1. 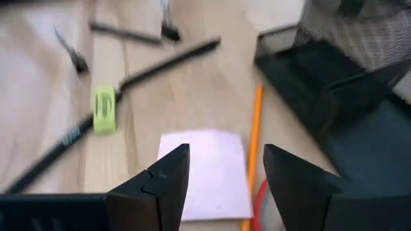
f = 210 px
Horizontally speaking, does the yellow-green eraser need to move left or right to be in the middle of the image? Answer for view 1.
Right.

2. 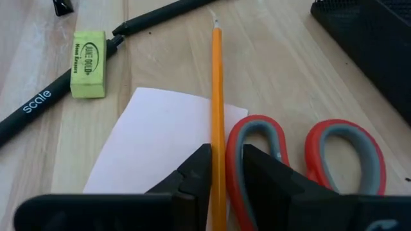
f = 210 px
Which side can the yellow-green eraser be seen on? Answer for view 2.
Left.

